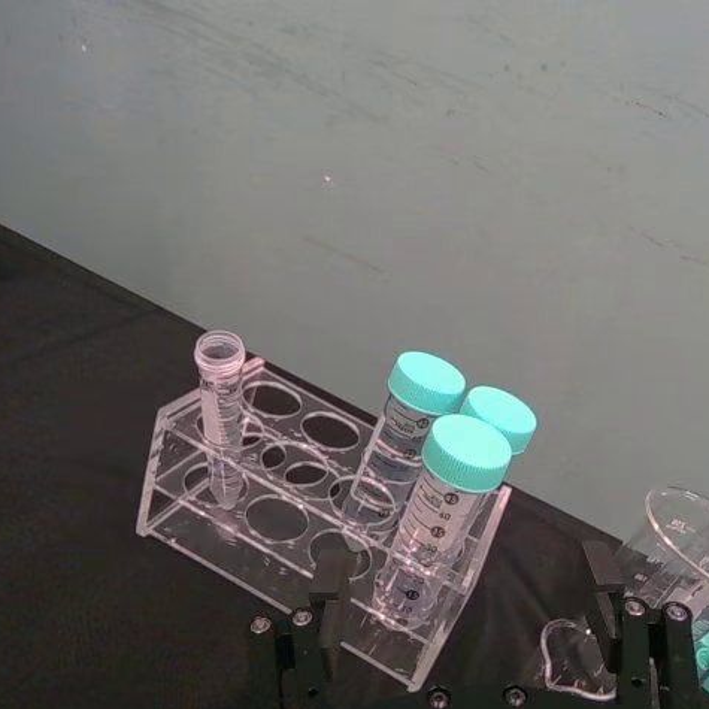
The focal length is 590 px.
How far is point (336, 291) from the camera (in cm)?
82.4
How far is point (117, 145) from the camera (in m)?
0.838
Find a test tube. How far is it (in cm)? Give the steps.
Location: (220, 350)
Edges: (202, 420), (241, 420)
Size in pixels = 241 - 202 = 39 px
Physical size ≈ 1.6 cm
Depth = focal length × physical size / size in pixels = 590 × 1.6 / 39 = 24.2 cm
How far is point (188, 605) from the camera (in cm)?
26.3
